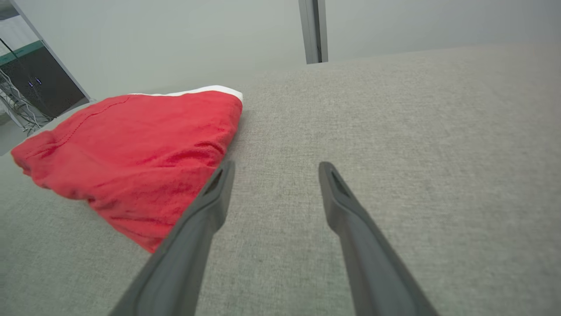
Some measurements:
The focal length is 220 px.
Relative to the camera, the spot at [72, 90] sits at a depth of 1.387 meters.
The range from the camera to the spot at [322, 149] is 0.186 meters.
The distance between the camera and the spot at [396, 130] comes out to 0.185 meters.
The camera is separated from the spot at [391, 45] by 0.567 meters.
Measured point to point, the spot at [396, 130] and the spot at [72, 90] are 1.957 meters apart.
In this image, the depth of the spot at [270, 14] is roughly 0.581 meters.
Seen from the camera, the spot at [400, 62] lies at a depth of 0.291 meters.
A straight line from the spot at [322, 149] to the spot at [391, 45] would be 0.543 meters long.
